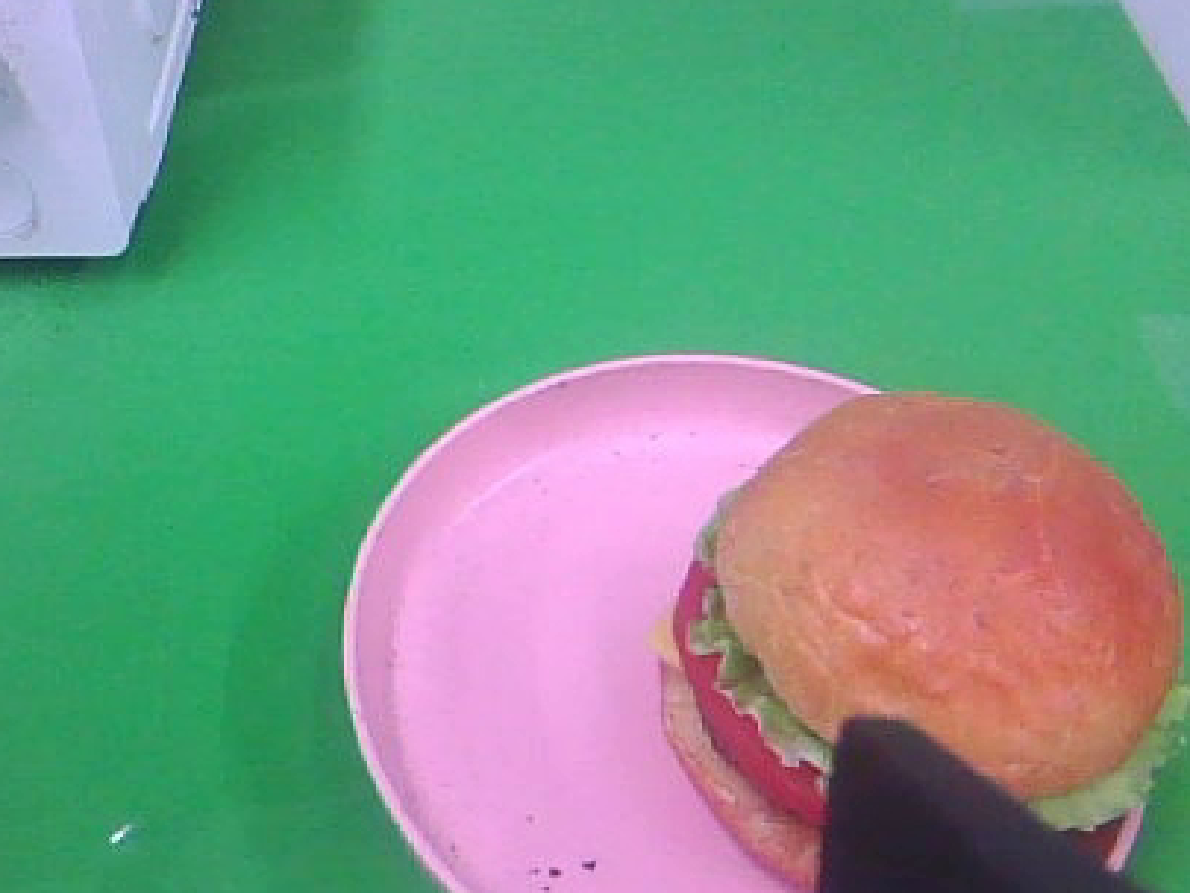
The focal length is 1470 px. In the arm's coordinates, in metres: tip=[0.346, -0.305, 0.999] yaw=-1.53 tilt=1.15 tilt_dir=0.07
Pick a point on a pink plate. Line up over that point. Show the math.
Pink plate: pixel (512, 659)
Spot straight below the gripper: below the picture
Offset right in the picture ≈ 0.022 m
Offset up in the picture ≈ 0.182 m
Picture right, in the arm's axes = (cos(yaw), sin(yaw)) = (cos(-1.53), sin(-1.53)) = (0.041, -0.999)
Picture up, in the arm's axes = (-sin(yaw), cos(yaw)) = (0.999, 0.041)
Move = offset right * picture right + offset up * picture up = 0.022 * (0.041, -0.999) + 0.182 * (0.999, 0.041) = (0.183, -0.015) m
Target = tip + move = (0.346, -0.305) + (0.183, -0.015) = (0.529, -0.320) m
Length of the move = sqrt(0.183^2 + (-0.015)^2) = 0.184 m
Lined up already (within 0.02 m)? 0.184 >= 0.02, so no
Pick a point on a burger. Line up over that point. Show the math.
Burger: pixel (935, 612)
Spot straight below the gripper: below the picture
Offset right in the picture ≈ 0.105 m
Offset up in the picture ≈ 0.126 m
Picture right, in the arm's axes = (cos(yaw), sin(yaw)) = (cos(-1.53), sin(-1.53)) = (0.041, -0.999)
Picture up, in the arm's axes = (-sin(yaw), cos(yaw)) = (0.999, 0.041)
Move = offset right * picture right + offset up * picture up = 0.105 * (0.041, -0.999) + 0.126 * (0.999, 0.041) = (0.130, -0.100) m
Target = tip + move = (0.346, -0.305) + (0.130, -0.100) = (0.476, -0.405) m
Length of the move = sqrt(0.130^2 + (-0.100)^2) = 0.164 m
Lined up already (within 0.02 m)? 0.164 >= 0.02, so no
